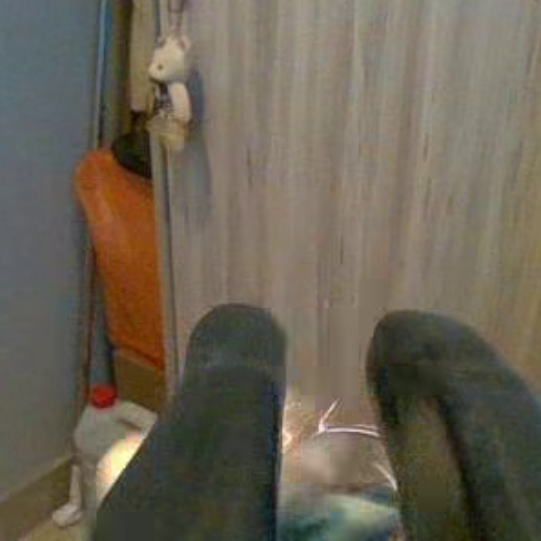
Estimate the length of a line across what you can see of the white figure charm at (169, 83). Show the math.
Physical size ≈ 11.7 cm
Opposite edges: (169, 35), (169, 148)
Size in pixels = 148 − 35 = 113 px
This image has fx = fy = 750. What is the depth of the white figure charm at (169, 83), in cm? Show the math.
Depth = focal length × physical size / size in pixels = 750 × 11.7 / 113 = 77.7 cm
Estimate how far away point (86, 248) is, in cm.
121.3
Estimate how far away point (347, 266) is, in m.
0.77
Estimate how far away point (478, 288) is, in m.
0.69
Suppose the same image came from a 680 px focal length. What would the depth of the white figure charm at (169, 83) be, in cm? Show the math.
Depth = focal length × physical size / size in pixels = 680 × 11.7 / 113 = 70.4 cm
